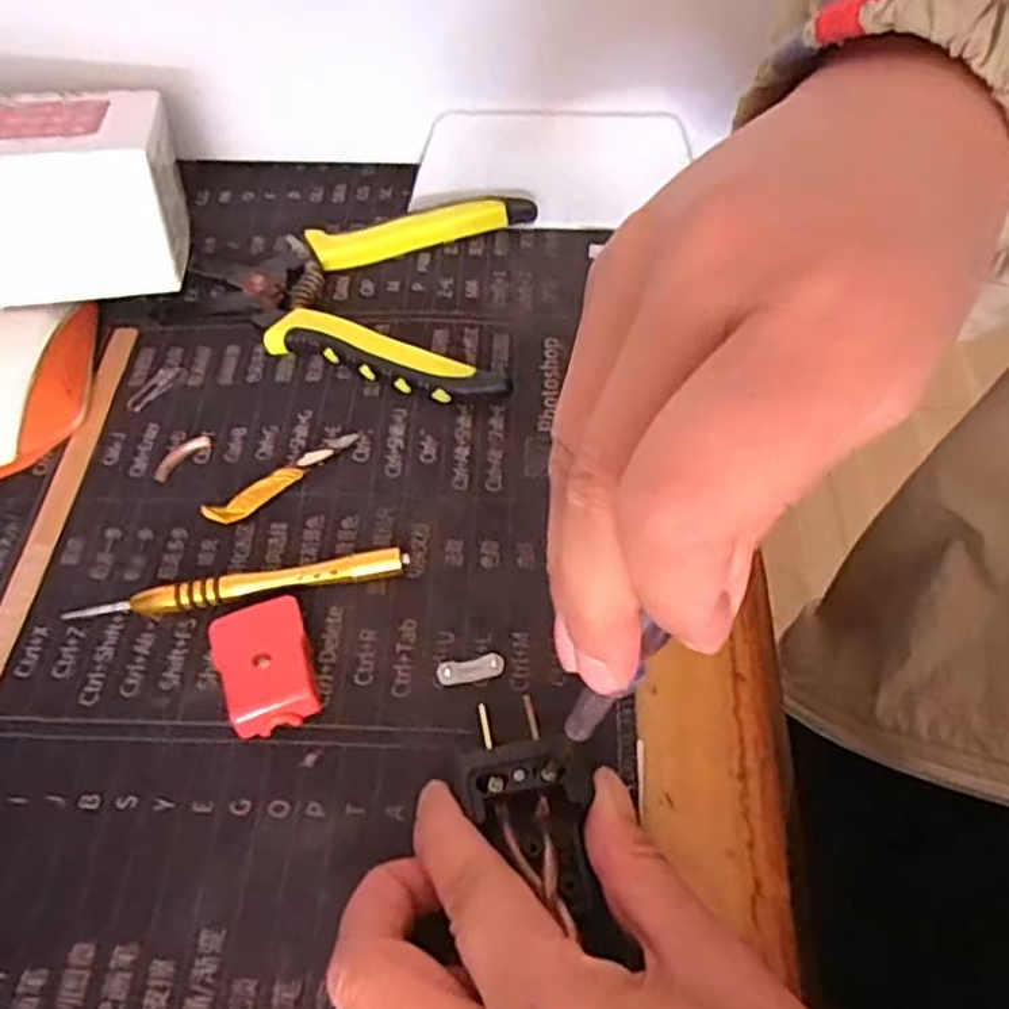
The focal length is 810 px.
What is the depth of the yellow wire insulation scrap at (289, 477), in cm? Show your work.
Edges: (205, 518), (359, 439)
Actual size across the line of sight ≈ 6.4 cm
Size in the image = sqrt((359 - 205)^2 + (518 - 439)^2) = 173 px
Depth = focal length * actual size / size in the image = 810 * 6.4 / 173 = 30.0 cm
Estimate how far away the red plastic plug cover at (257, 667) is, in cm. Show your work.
Edges: (255, 604), (291, 727)
Actual size across the line of sight ≈ 4.1 cm
Size in the image = sqrt((291 - 255)^2 + (727 - 604)^2) = 128 px
Depth = focal length * actual size / size in the image = 810 * 4.1 / 128 = 25.9 cm
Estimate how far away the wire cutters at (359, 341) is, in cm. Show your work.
Edges: (189, 269), (535, 204)
Actual size across the line of sight ≈ 15.2 cm
Size in the image = sqrt((535 - 189)^2 + (269 - 204)^2) = 352 px
Depth = focal length * actual size / size in the image = 810 * 15.2 / 352 = 35.0 cm
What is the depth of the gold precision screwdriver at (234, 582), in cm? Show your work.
Edges: (60, 618), (410, 558)
Actual size across the line of sight ≈ 12.0 cm
Size in the image = sqrt((410 - 60)^2 + (618 - 558)^2) = 355 px
Depth = focal length * actual size / size in the image = 810 * 12.0 / 355 = 27.4 cm
